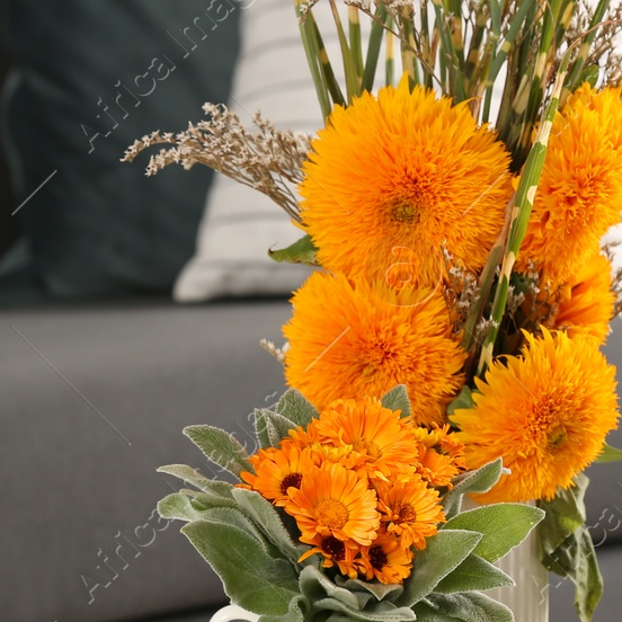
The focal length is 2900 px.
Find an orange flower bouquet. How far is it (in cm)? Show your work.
Location: (351, 529)
Edge pixels: (163, 471), (503, 572)
Size in pixels = √((503 − 163)² + (572 − 471)²) = 355 px
Actual size ≈ 18.1 cm
Depth = focal length × actual size / size in pixels = 2900 × 18.1 / 355 = 147.9 cm
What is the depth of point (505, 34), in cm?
149.7
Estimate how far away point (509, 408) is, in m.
1.512
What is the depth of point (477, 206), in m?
1.502
